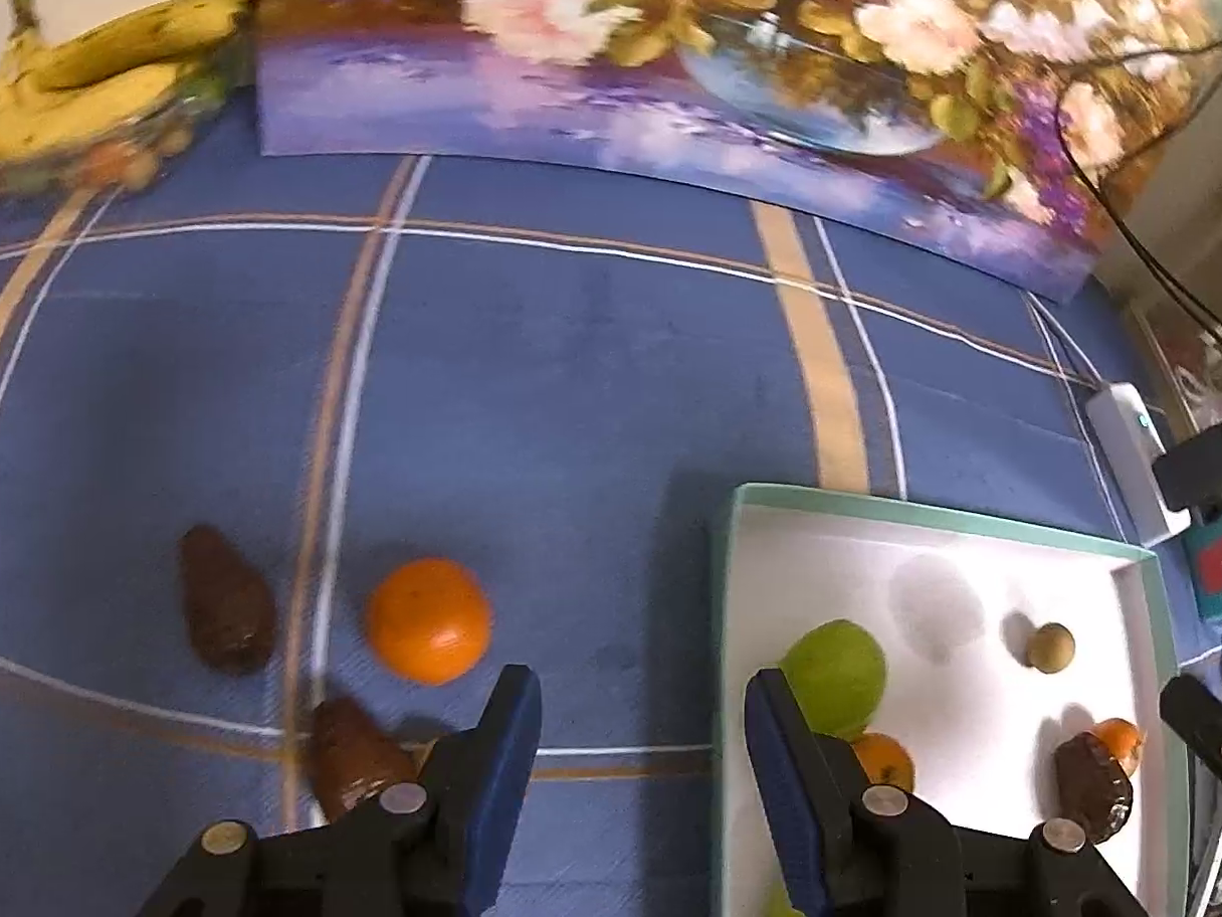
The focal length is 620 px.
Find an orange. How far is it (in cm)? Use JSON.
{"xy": [427, 620], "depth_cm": 17.1}
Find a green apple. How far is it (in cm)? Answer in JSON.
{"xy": [835, 666], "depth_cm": 19.2}
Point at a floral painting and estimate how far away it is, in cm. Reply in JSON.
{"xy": [846, 17], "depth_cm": 23.4}
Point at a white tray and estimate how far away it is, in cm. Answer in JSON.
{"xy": [947, 589], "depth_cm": 25.6}
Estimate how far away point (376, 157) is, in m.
0.28
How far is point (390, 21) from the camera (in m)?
0.22
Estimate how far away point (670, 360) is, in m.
0.26
